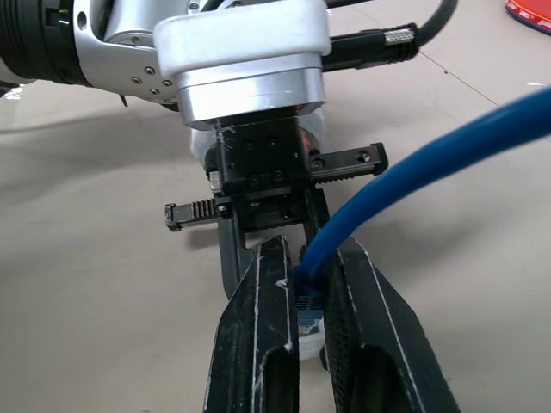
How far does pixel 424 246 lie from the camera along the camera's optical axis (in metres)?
0.169

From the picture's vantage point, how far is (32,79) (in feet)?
0.600

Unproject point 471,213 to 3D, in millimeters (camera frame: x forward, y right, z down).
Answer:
(181, 108, 4)

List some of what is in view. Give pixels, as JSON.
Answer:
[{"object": "blue cable", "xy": [413, 164]}]

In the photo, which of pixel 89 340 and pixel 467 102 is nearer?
pixel 89 340

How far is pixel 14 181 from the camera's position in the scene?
0.698 ft

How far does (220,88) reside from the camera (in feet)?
0.318

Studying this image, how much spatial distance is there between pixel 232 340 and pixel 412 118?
0.227m

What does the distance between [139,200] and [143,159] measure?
0.038 metres

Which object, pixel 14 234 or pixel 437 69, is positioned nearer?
pixel 14 234

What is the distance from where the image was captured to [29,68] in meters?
0.171

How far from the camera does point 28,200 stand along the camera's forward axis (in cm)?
20.2

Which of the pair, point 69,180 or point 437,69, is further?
point 437,69

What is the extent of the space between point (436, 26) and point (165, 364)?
0.167 metres

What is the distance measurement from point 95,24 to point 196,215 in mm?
100

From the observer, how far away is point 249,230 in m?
0.150

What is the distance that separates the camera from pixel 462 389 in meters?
0.125

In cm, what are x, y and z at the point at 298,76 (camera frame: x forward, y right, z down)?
(9.7, 0.8, -3.7)
